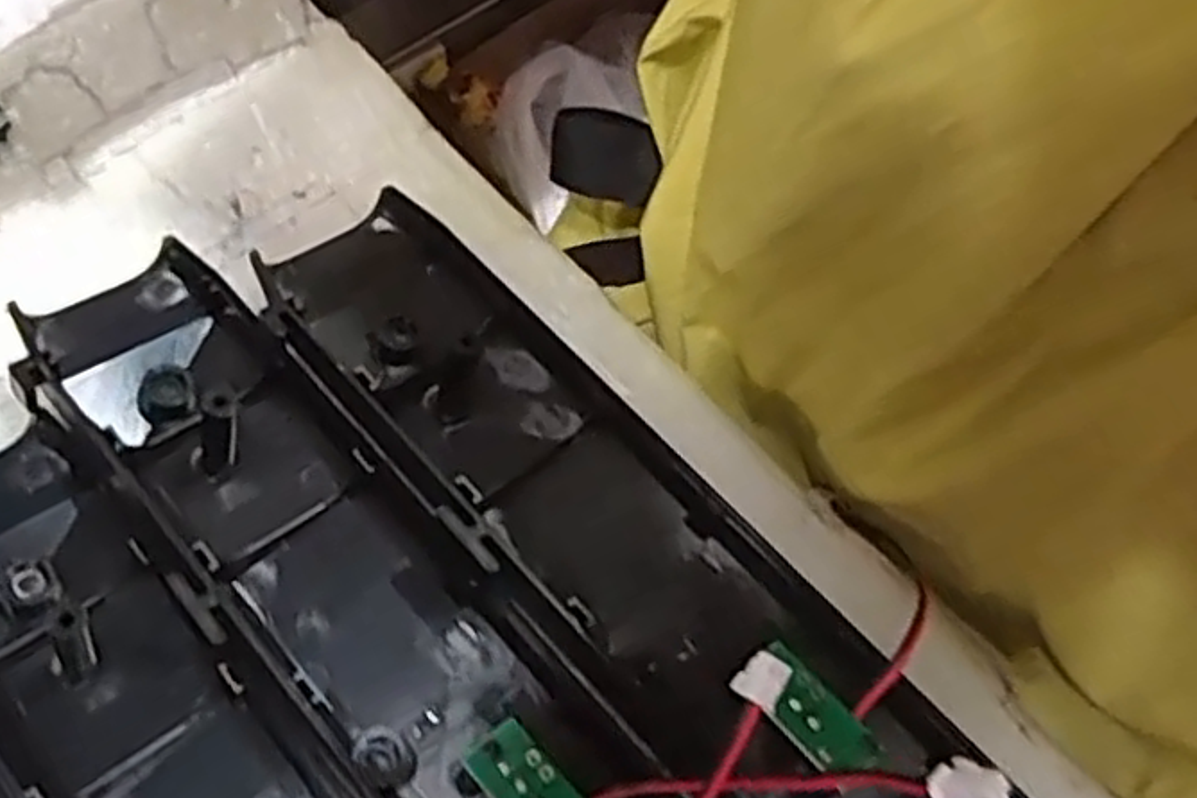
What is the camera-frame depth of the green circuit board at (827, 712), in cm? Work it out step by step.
Edge pixels: (772, 646), (883, 768)
Physical size across the line of sight ≈ 3.5 cm
Size in pixels = sqrt((883 - 772)^2 + (768 - 646)^2) = 165 px
Focal length ≈ 1100 px
Depth = focal length * physical size / size in pixels = 1100 * 3.5 / 165 = 23.3 cm
